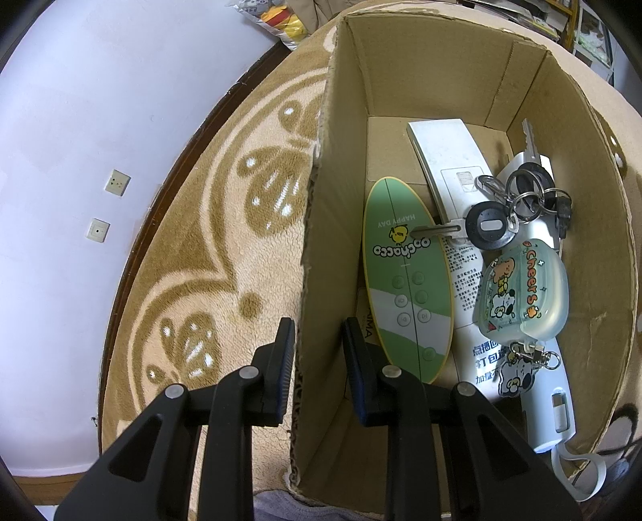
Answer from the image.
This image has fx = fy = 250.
closer: point (261, 148) or point (287, 226) = point (287, 226)
point (294, 115) z-depth = 236 millimetres
camera depth of point (183, 114) = 744 millimetres
point (418, 105) z-depth = 159 millimetres
depth to point (121, 147) = 611 millimetres
estimated 3D distance, point (121, 147) to point (121, 167) = 80 millimetres
